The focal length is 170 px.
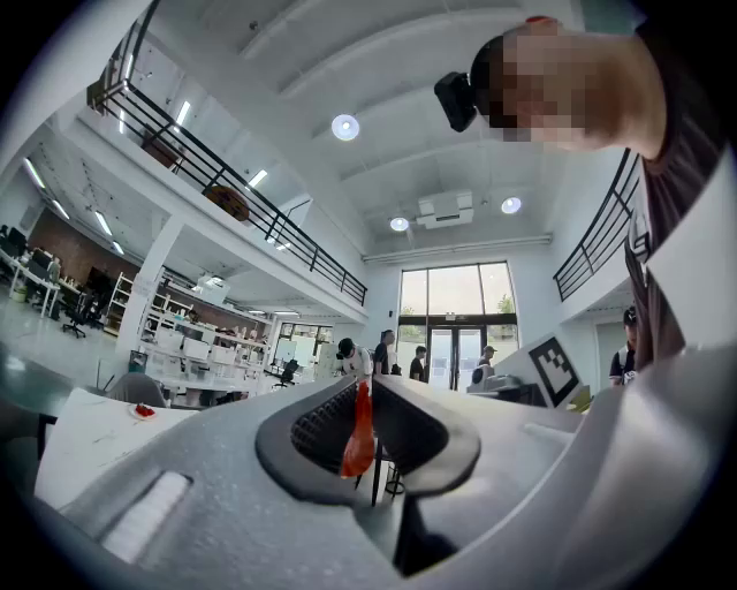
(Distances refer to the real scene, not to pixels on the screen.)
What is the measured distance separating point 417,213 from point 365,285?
304.6cm

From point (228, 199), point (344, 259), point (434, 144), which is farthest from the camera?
point (344, 259)

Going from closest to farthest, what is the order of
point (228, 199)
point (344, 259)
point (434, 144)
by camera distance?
point (228, 199) → point (434, 144) → point (344, 259)

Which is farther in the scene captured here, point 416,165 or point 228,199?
point 416,165

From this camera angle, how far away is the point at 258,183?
434.7cm

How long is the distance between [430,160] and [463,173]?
996 millimetres

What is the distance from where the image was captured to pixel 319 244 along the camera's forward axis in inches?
172.04

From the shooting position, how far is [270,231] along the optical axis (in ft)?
9.529

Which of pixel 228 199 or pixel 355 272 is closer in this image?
pixel 228 199

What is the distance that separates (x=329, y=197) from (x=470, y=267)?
4788 mm

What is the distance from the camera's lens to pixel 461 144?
301.4cm

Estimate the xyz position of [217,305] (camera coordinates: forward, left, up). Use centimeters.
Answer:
(209.7, 217.7, -20.4)

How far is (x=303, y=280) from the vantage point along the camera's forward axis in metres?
3.500

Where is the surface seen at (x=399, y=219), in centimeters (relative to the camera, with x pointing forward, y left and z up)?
(452.7, -92.4, 199.8)

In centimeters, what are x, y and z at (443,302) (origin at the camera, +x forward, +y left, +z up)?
(505.4, -240.7, -32.0)

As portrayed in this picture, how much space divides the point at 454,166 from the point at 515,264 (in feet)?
11.086

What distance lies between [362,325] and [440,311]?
8.343 feet

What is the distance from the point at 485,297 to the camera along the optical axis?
4549 millimetres

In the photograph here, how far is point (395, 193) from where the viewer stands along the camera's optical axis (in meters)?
4.791

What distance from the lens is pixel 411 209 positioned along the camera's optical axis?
5.202m

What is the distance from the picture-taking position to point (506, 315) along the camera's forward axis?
13.464ft

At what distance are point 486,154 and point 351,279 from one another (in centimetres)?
520.7
